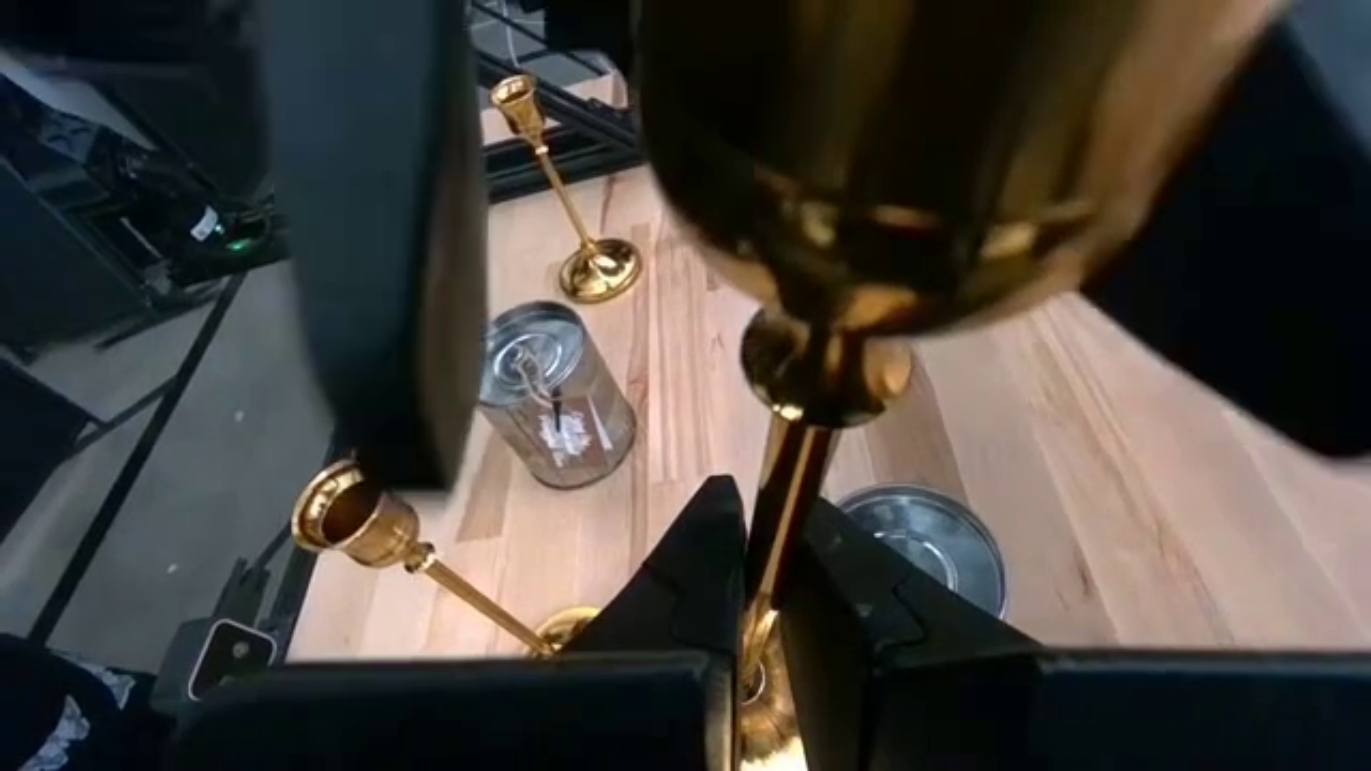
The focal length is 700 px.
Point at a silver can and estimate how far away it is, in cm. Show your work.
Location: (553, 405)
Edge pixels: (496, 428), (605, 365)
Apparent span = sqrt((605 - 496)^2 + (428 - 365)^2) = 126 px
Real span: about 7.0 cm
Distance from the camera = focal length * real span / apparent span = 700 * 7.0 / 126 = 38.9 cm
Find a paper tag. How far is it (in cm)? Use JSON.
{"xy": [206, 223], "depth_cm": 69.9}
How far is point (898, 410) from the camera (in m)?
0.41
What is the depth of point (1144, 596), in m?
0.32
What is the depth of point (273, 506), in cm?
169.8
